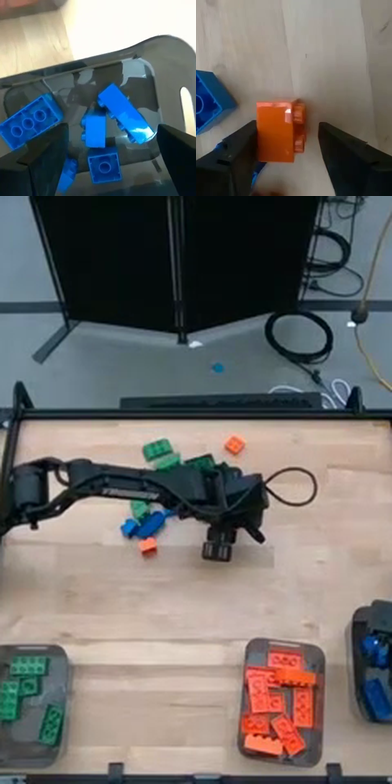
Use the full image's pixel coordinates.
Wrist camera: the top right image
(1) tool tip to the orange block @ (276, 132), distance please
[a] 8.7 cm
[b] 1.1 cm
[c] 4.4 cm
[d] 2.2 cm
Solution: d
